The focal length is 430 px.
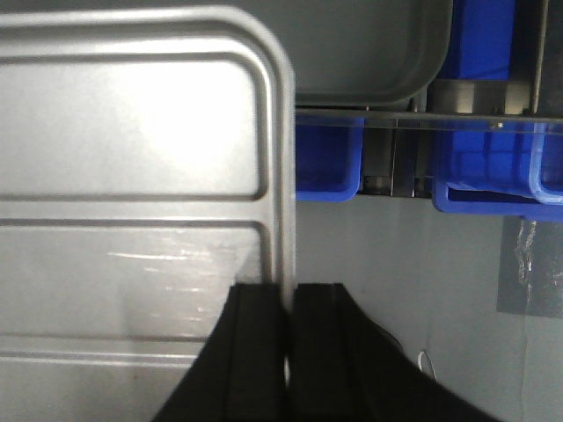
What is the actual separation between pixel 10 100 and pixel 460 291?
1.055 metres

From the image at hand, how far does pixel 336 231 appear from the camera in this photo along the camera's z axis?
1067 mm

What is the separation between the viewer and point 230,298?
0.108m

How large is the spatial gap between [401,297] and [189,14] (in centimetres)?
101.8

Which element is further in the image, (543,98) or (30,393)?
(543,98)

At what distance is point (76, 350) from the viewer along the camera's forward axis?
14.9cm

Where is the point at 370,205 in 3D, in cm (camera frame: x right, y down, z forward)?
(21.4, 2.0, 104.6)

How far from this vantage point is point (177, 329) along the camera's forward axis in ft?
0.464

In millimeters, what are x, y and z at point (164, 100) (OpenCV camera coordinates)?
(-34, -28, 125)

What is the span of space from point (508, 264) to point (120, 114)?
1.100 metres

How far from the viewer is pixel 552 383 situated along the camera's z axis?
1.061m

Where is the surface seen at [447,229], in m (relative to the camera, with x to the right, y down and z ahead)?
(0.391, 0.076, 1.033)

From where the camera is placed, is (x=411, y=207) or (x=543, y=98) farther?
(x=411, y=207)

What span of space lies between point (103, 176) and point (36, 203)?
2.4 cm

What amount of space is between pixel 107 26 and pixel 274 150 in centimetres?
5.5

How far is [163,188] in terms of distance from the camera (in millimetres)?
130

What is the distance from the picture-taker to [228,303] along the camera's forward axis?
0.346 ft

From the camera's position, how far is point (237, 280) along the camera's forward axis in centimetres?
13.2

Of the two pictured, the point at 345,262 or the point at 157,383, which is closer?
the point at 157,383

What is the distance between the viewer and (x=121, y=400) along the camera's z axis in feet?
0.497

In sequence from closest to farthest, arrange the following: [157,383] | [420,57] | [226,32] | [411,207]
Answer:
[226,32] → [157,383] → [420,57] → [411,207]

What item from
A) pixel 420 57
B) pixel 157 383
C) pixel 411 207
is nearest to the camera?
pixel 157 383

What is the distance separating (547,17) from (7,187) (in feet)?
0.882
